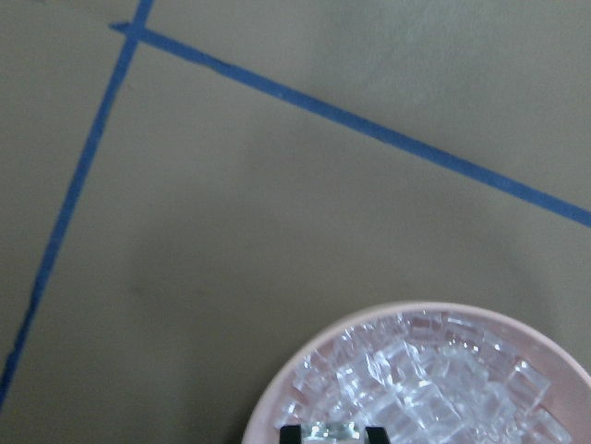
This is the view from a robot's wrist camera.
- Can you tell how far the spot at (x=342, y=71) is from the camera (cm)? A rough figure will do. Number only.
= 30
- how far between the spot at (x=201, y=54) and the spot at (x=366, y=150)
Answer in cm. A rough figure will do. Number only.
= 14
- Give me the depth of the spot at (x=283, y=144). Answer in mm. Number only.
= 308
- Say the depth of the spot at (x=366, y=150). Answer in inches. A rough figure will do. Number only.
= 12
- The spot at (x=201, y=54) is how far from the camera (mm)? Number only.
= 307
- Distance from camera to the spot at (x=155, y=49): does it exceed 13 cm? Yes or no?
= Yes
